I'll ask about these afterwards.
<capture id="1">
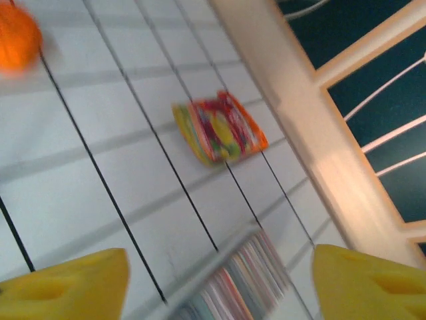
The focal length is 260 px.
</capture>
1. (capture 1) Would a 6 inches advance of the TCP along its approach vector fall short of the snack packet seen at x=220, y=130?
Yes
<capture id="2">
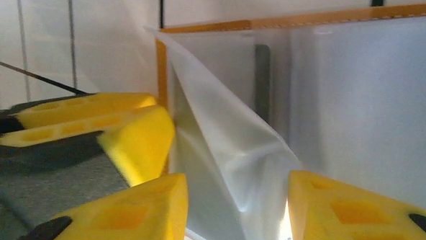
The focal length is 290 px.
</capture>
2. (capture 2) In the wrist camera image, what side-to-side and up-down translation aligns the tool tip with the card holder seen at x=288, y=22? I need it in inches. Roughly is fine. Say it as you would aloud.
One inch to the right and two inches up
